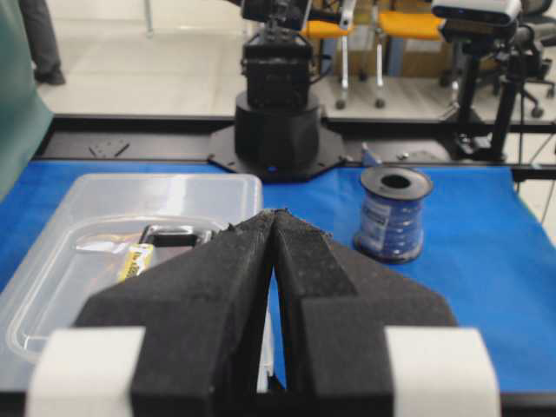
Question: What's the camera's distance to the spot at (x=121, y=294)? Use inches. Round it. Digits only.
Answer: 3

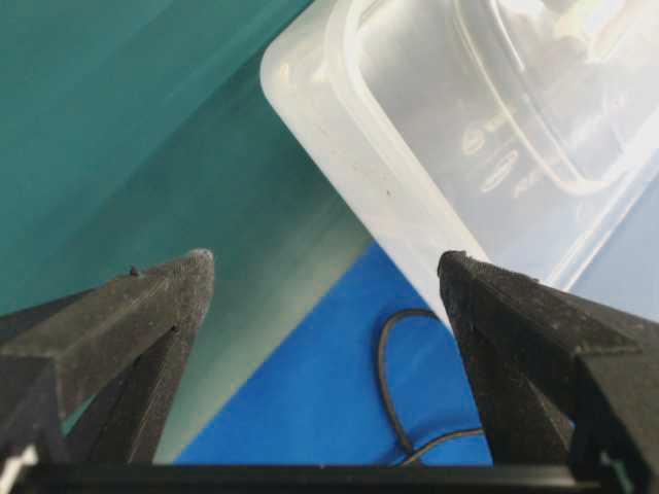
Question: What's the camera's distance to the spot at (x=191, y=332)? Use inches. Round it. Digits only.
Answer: 6

